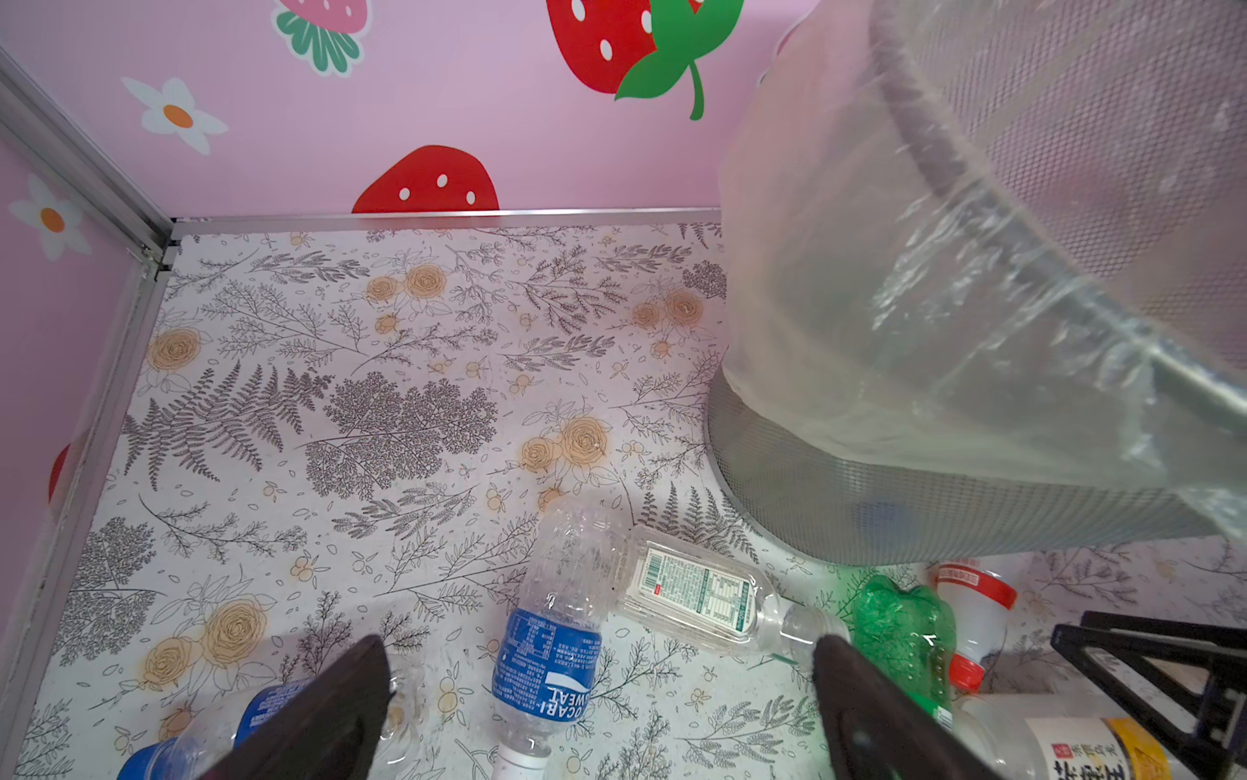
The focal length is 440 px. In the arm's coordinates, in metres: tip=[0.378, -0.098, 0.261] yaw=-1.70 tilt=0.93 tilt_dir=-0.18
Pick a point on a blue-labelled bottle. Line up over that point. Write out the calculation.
Blue-labelled bottle: pixel (549, 649)
Where the gripper would land: (580, 650)
Offset right in the picture ≈ -0.018 m
Offset up in the picture ≈ 0.001 m
Picture right, in the arm's axes = (cos(yaw), sin(yaw)) = (cos(-1.70), sin(-1.70)) = (-0.129, -0.992)
Picture up, in the arm's axes = (-sin(yaw), cos(yaw)) = (0.992, -0.129)
Move = offset right * picture right + offset up * picture up = -0.018 * (-0.129, -0.992) + 0.001 * (0.992, -0.129) = (0.003, 0.018) m
Goal = tip + move = (0.378, -0.098) + (0.003, 0.018) = (0.381, -0.080) m
Distance to move = sqrt(0.003^2 + 0.018^2) = 0.018 m
Lined up before moving (within 0.02 m)? 0.018 < 0.02, so yes
